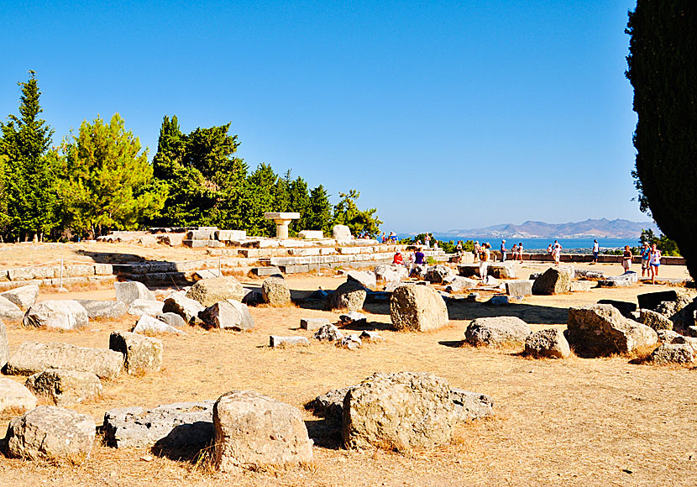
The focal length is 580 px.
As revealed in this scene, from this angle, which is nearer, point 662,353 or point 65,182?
point 662,353

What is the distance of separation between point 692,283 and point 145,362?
2135 centimetres

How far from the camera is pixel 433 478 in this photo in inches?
196

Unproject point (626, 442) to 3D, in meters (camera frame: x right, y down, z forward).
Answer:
(2.76, 1.97, 5.80)

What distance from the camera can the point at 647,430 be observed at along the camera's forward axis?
615 centimetres

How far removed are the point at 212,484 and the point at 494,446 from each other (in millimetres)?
2716

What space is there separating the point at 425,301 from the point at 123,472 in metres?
8.74

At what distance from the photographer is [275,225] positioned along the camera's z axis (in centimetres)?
4503

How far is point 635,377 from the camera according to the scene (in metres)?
8.48

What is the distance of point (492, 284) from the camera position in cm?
2262

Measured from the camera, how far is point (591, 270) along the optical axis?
29.4m

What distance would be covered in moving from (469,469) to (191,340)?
7.74 meters

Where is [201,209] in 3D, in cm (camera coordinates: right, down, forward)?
(-1020, -237, 4069)

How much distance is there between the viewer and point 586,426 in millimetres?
6277

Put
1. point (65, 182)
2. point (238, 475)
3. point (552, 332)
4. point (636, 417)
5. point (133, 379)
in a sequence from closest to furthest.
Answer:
point (238, 475) < point (636, 417) < point (133, 379) < point (552, 332) < point (65, 182)

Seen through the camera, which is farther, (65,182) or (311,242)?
(65,182)

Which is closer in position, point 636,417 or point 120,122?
point 636,417

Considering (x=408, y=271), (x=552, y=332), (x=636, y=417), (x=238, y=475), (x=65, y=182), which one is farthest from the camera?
(x=65, y=182)

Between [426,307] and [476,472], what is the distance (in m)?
7.82

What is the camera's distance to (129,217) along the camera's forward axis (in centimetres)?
4075

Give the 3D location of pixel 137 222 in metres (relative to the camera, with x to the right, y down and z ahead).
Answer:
(-15.02, -1.52, 41.56)

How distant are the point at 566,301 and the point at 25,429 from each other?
54.2 ft

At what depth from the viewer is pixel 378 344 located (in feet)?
37.2
